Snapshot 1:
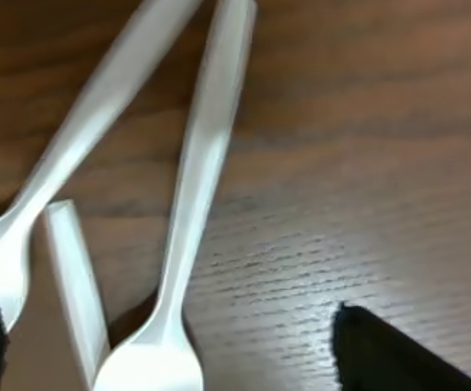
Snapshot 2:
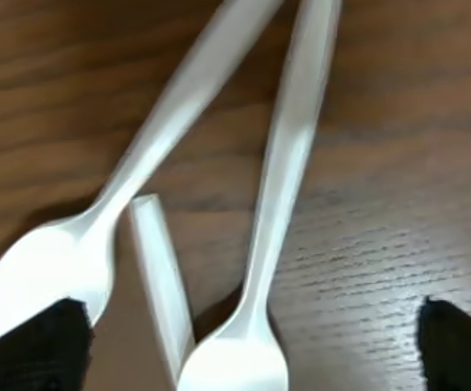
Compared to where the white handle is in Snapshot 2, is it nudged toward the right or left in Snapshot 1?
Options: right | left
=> left
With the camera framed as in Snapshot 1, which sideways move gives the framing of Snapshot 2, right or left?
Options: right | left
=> left
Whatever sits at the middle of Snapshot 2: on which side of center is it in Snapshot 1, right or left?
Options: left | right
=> left
